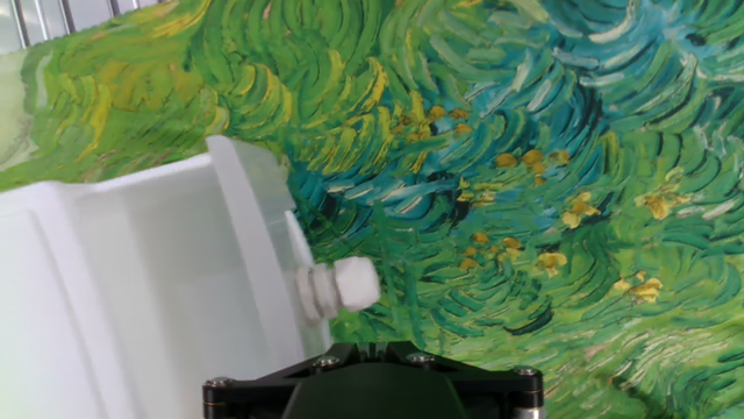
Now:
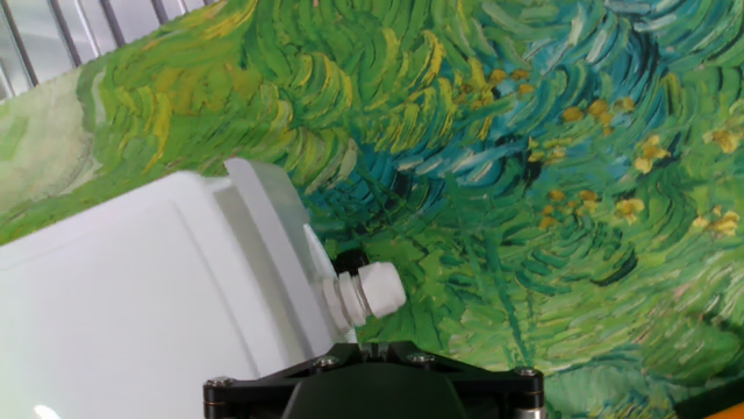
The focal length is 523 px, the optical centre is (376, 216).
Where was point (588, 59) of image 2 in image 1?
[529, 108]
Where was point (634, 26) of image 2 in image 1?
[579, 79]
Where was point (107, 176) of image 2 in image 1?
[41, 159]
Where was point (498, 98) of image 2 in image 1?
[434, 134]
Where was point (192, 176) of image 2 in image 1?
[55, 184]
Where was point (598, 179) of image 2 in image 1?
[523, 228]
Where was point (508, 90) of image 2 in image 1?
[446, 127]
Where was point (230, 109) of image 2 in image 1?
[168, 109]
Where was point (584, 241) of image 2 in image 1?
[502, 287]
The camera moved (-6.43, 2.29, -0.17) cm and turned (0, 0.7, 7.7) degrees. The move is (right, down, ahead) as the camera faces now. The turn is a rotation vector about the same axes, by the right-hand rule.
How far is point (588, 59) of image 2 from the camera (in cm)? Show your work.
Match in image 1: (529, 108)
Lens distortion: small
Without the rotation = (529, 108) rotated by (0, -0.7, -7.7) degrees = (506, 89)
Disparity in x = 506 - 588 = -82 px
Pixels from centre = 506 - 376 = 130 px
Depth = (focal length * move right - pixels from centre * move ahead) / disparity = (523 * (-6.43) - 130 * (-0.17)) / (-82) = (-3362.89 - (-22.1)) / (-82) = -3340.79 / (-82) = 40.7 cm
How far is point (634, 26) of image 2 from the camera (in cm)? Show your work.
Match in image 1: (579, 79)
Lens distortion: small
Without the rotation = (579, 79) rotated by (0, -0.7, -7.7) degrees = (552, 54)
Disparity in x = 552 - 634 = -82 px
Pixels from centre = 552 - 376 = 176 px
Depth = (focal length * move right - pixels from centre * move ahead) / disparity = (523 * (-6.43) - 176 * (-0.17)) / (-82) = (-3362.89 - (-29.92)) / (-82) = -3332.97 / (-82) = 40.6 cm
